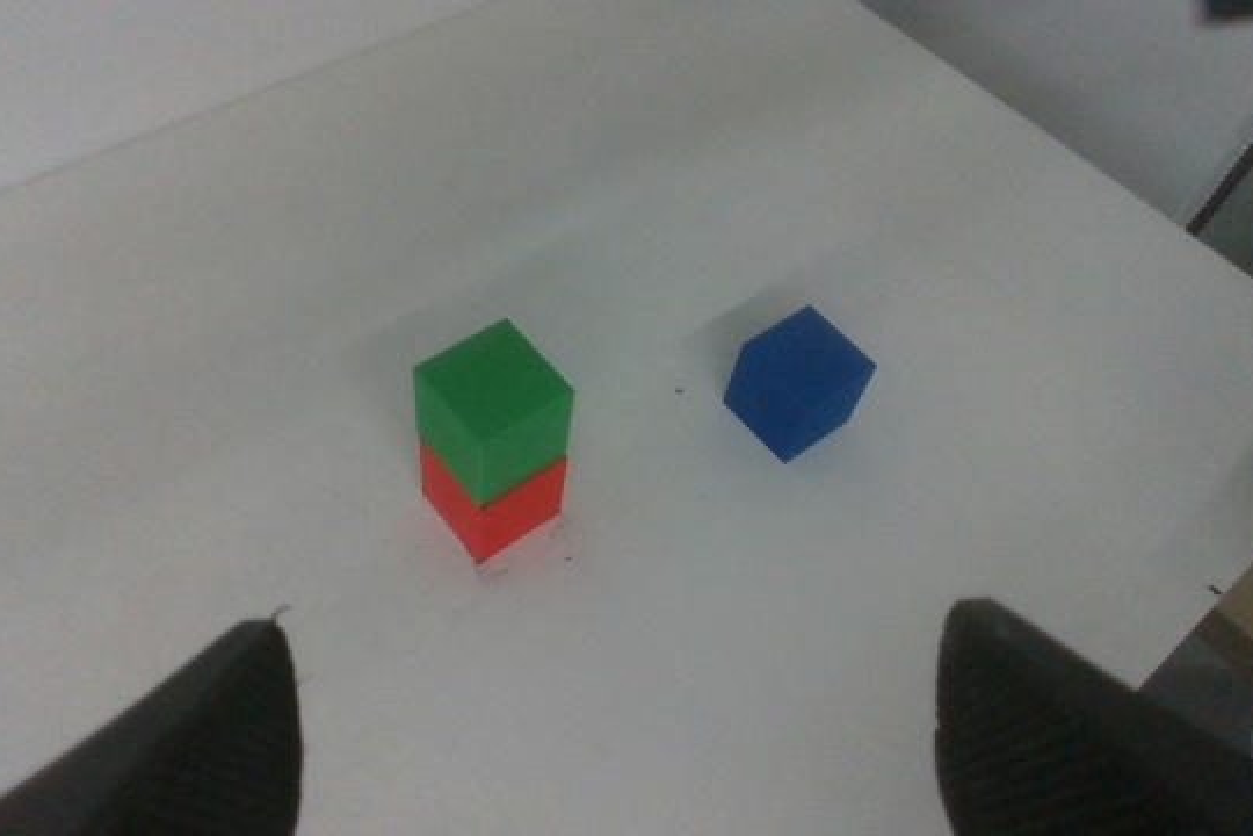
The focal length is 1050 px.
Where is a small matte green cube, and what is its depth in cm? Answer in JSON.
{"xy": [493, 391], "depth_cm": 44.7}
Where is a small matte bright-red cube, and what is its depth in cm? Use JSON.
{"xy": [486, 525], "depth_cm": 48.6}
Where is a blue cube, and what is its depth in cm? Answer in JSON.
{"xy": [801, 372], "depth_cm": 53.5}
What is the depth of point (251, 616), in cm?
48.4
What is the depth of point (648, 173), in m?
0.699
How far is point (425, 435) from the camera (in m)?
0.480
